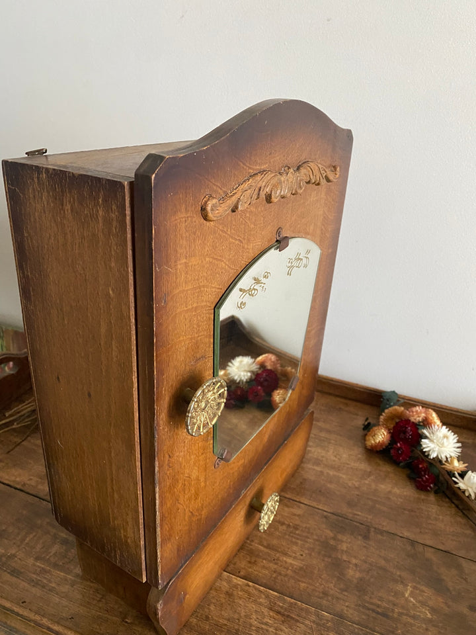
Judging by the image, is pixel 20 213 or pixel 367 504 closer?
pixel 20 213

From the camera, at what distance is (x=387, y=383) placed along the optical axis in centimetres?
119

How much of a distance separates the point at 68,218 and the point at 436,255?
82 cm

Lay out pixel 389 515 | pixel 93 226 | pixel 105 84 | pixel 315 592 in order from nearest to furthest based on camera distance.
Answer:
pixel 93 226 → pixel 315 592 → pixel 389 515 → pixel 105 84

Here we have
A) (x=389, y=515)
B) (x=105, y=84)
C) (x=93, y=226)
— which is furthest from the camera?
(x=105, y=84)

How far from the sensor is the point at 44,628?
25.0 inches

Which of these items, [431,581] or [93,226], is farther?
[431,581]

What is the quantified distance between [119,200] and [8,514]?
2.19ft

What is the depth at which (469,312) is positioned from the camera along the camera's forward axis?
3.45ft

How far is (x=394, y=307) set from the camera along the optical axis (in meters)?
1.11

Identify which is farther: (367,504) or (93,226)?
(367,504)

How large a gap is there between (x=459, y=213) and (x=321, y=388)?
533 millimetres

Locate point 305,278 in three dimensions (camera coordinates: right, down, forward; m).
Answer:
(0.11, -0.06, 0.74)

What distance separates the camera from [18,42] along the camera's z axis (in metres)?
1.08

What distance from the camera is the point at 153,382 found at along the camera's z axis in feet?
1.52

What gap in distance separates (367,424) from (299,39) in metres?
0.82

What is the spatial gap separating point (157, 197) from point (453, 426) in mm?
1003

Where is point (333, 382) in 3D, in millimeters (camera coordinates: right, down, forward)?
(246, 168, 1220)

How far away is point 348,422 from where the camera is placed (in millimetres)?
1125

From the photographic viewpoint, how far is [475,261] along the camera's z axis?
3.29 ft

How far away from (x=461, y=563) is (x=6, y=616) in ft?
2.29

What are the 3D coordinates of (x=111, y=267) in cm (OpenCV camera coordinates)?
(-12, -5, 44)

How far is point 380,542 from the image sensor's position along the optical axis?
0.81 metres
